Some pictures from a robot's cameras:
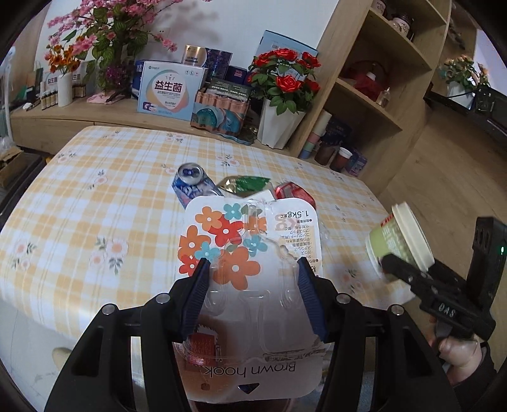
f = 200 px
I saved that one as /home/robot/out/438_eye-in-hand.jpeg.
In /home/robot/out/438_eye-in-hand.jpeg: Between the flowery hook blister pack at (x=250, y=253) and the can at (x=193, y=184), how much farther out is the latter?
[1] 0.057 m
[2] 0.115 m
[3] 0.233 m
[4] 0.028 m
3
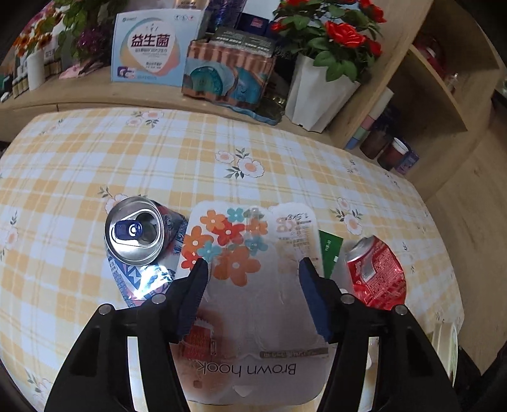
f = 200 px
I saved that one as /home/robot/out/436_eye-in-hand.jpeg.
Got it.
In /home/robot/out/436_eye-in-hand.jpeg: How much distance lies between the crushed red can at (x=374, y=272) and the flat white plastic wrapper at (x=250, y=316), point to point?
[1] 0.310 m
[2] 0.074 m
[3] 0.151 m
3
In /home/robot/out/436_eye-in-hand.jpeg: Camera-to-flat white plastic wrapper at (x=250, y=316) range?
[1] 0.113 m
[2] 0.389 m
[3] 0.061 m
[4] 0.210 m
1
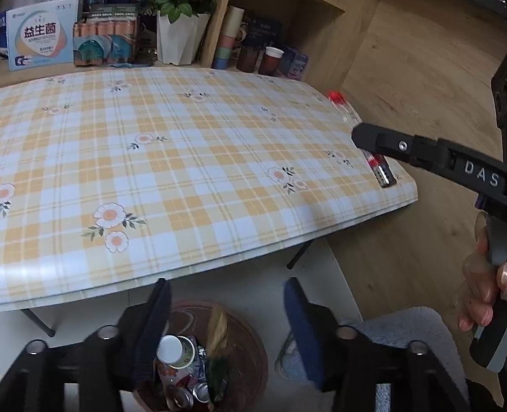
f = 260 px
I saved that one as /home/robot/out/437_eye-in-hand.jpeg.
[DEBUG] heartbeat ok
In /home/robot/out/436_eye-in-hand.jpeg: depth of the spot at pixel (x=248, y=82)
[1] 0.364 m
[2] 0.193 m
1
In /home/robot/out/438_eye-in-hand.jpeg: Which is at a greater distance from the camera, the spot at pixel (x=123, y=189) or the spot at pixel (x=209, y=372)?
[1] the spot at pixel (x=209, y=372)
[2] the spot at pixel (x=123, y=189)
2
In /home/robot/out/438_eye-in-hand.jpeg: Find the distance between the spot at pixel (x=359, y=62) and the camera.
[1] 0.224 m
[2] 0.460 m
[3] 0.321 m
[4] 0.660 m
4
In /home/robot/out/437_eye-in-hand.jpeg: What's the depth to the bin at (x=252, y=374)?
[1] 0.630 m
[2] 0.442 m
2
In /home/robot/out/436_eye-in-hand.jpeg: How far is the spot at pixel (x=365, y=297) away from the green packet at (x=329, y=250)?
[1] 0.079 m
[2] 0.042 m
1
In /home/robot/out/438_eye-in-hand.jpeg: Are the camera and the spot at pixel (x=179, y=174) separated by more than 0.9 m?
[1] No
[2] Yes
1
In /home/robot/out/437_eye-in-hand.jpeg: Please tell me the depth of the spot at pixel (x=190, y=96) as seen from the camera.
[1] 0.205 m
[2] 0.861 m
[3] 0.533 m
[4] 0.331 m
3
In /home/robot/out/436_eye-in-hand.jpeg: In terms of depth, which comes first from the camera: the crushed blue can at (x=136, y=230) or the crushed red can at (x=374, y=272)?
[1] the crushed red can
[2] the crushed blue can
2
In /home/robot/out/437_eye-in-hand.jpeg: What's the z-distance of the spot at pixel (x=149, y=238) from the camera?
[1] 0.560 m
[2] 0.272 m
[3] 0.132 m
2
